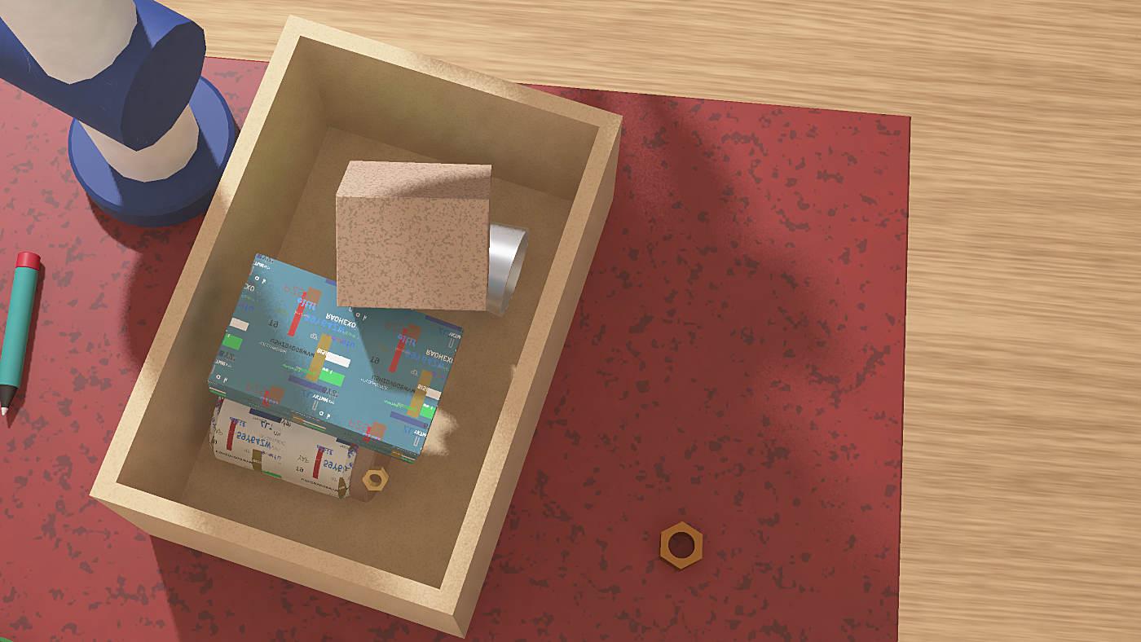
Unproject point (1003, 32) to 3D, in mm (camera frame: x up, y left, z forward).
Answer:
(437, -655, 2384)

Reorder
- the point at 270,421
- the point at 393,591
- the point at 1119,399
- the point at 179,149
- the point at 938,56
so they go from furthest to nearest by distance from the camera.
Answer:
the point at 938,56 > the point at 1119,399 > the point at 179,149 > the point at 270,421 > the point at 393,591

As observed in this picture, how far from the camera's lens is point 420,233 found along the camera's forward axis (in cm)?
106.4

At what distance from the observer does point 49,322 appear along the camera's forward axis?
4.191ft

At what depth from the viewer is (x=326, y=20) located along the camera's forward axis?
93.30 inches

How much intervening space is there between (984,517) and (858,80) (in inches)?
26.48

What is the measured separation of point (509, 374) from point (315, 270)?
182 mm

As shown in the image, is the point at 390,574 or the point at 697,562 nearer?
the point at 390,574

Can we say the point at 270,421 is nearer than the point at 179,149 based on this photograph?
Yes

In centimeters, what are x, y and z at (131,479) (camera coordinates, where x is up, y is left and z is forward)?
(-11.1, 30.7, 110.1)

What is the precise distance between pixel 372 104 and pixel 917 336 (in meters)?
1.204

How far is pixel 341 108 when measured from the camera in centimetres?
128.1

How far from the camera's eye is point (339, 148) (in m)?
1.322

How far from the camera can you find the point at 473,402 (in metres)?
1.262

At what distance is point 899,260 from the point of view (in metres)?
1.305

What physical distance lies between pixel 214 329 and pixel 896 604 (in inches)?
22.23

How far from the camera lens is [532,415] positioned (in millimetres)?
1188

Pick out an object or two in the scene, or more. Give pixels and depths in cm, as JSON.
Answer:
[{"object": "nut", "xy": [691, 536], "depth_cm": 122.0}]
